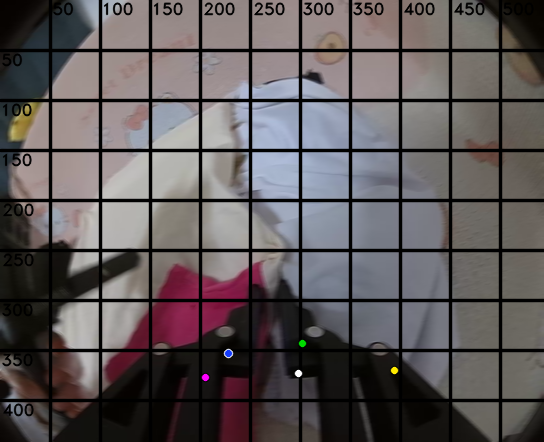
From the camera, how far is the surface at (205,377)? 5.0 centimetres
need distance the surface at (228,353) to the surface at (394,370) 5.9 centimetres
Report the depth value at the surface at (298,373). 6.1 centimetres
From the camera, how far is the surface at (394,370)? 4.9 centimetres
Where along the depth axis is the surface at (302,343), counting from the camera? 7.0 centimetres
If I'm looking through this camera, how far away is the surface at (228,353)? 6.7 centimetres
